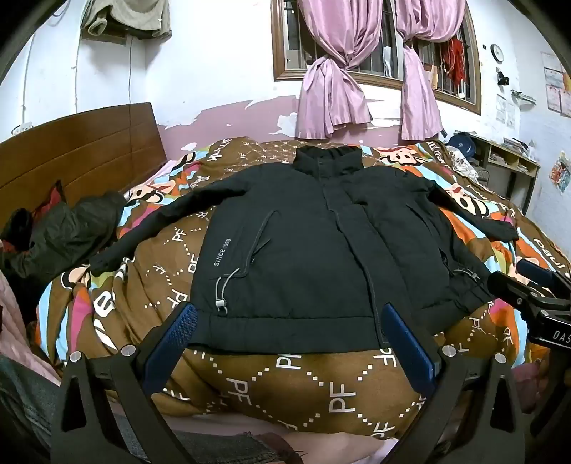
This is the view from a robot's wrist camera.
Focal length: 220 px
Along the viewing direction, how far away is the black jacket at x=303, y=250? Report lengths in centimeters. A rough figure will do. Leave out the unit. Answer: 28
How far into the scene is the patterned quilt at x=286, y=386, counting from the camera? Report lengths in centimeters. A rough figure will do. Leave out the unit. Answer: 17
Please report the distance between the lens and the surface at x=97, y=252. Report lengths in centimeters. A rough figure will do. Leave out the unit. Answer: 41
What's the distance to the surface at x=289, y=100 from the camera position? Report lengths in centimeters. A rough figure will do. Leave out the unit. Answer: 120
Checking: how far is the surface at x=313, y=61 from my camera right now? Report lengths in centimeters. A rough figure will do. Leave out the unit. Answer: 109
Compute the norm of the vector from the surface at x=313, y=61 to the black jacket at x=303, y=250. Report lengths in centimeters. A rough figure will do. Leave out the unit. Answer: 147
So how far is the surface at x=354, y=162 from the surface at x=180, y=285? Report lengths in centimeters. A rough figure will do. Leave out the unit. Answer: 62
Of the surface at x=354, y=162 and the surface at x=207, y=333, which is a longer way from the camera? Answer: surface at x=354, y=162
